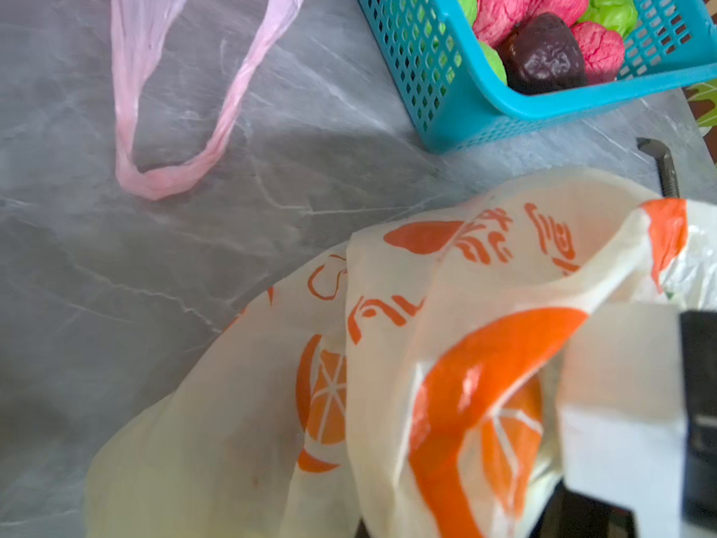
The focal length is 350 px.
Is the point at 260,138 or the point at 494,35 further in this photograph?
the point at 494,35

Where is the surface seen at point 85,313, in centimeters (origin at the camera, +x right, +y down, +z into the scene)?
(-13.4, 2.1, 19.1)

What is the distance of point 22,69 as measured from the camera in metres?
0.212

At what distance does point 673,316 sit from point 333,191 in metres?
0.216

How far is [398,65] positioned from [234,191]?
161mm

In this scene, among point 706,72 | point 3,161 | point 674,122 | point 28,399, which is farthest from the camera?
point 674,122

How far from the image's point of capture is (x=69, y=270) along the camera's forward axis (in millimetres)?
194

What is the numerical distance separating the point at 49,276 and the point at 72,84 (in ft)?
0.342

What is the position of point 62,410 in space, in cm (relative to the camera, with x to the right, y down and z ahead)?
(-13.6, 6.2, 17.8)

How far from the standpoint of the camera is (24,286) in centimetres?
18.7

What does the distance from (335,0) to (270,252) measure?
215mm

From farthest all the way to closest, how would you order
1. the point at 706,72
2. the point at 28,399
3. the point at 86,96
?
the point at 706,72 > the point at 86,96 > the point at 28,399

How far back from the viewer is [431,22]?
8.53 inches

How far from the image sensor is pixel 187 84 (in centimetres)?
23.9

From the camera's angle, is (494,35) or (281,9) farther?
(494,35)

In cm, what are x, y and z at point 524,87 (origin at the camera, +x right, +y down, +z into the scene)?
(14.6, -14.9, 29.6)

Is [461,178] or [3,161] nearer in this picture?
[3,161]

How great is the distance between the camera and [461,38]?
0.594ft

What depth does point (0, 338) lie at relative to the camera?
7.06 inches

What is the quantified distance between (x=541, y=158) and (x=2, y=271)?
1.302ft

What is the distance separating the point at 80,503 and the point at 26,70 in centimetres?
21.0

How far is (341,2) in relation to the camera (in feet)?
0.990

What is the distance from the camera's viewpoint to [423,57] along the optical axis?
0.785 feet
